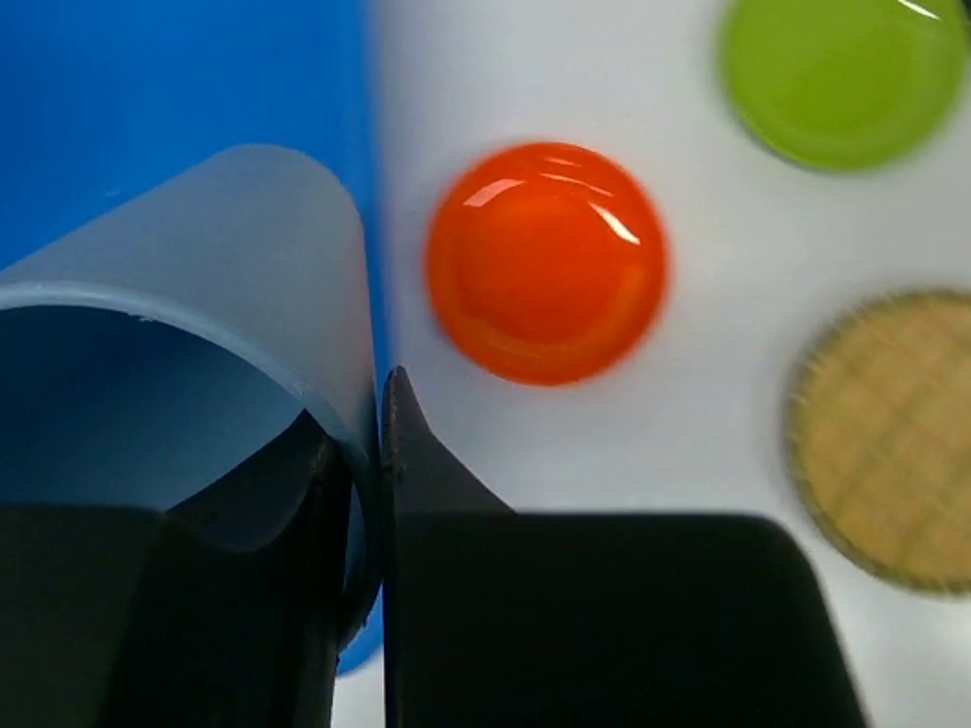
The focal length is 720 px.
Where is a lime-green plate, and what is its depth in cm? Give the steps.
Location: (847, 37)
Edges: (737, 0), (951, 107)
Size in the image = sqrt((951 - 737)^2 + (107 - 0)^2) = 239 px
Real size: about 14.6 cm
Distance = focal length * real size / size in the image = 720 * 14.6 / 239 = 44.0 cm
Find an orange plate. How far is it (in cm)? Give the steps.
Location: (547, 244)
Edges: (426, 264), (668, 264)
Size in the image = 668 - 426 = 242 px
Real size: about 14.9 cm
Distance = focal length * real size / size in the image = 720 * 14.9 / 242 = 44.3 cm
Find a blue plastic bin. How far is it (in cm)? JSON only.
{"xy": [55, 24], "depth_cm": 48.3}
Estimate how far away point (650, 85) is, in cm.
46.2
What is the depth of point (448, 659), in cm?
3.0
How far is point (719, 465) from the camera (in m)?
0.44
